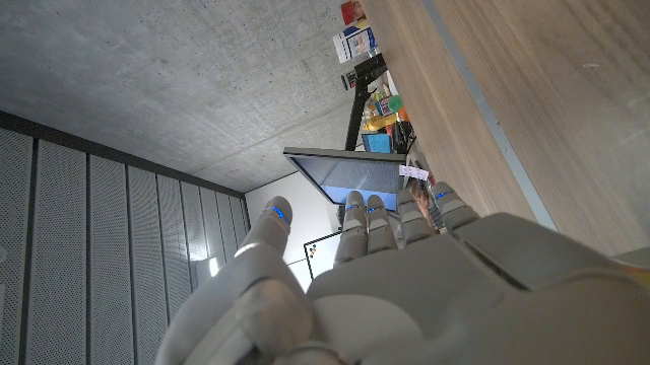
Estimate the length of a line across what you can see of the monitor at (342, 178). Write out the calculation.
Real span ~ 34.9 cm
Endpoints: (305, 176), (402, 182)
Span in the image = sqrt((402 - 305)**2 + (182 - 176)**2) = 97 px
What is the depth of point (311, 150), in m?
0.673
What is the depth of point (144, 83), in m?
1.089
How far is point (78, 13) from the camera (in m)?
0.787
